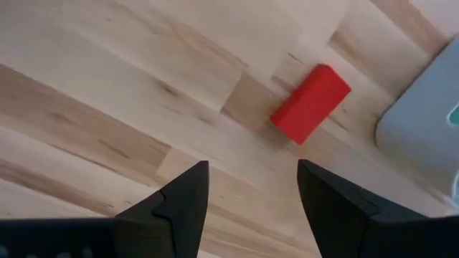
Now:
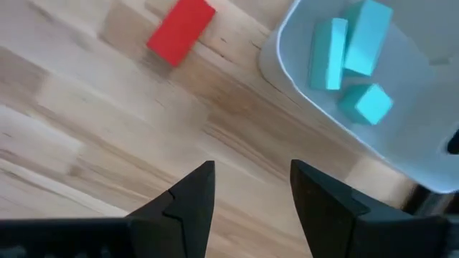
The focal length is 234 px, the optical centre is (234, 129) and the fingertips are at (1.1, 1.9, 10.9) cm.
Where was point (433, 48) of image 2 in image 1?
out of view
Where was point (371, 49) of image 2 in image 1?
out of view
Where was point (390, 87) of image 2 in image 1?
out of view
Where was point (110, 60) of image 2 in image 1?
[231, 132]
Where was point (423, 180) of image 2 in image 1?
out of view
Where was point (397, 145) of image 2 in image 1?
out of view
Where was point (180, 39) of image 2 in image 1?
[311, 115]
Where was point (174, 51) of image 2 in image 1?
[301, 129]
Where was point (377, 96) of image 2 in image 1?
out of view
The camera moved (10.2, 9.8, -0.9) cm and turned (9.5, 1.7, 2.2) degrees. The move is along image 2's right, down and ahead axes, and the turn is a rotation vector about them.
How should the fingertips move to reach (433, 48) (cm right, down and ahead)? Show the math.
Same point in image 1: out of view, so can't triangulate
Depth ≈ 23.9 cm
Right of the camera ≈ 20.6 cm
Down from the camera ≈ -8.4 cm
From the fingertips = (right, down, depth) − fingertips = (20.6, -8.4, 23.9) − (1.1, 1.9, 10.9) = (19.5, -10.3, 13.0) cm
Would the fingertips close on that exact spot? no
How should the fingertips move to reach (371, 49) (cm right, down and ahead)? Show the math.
Same point in image 1: out of view, so can't triangulate
Depth ≈ 20.6 cm
Right of the camera ≈ 12.3 cm
Down from the camera ≈ -7.2 cm
From the fingertips = (right, down, depth) − fingertips = (12.3, -7.2, 20.6) − (1.1, 1.9, 10.9) = (11.2, -9.1, 9.7) cm
Would the fingertips close on that exact spot? no
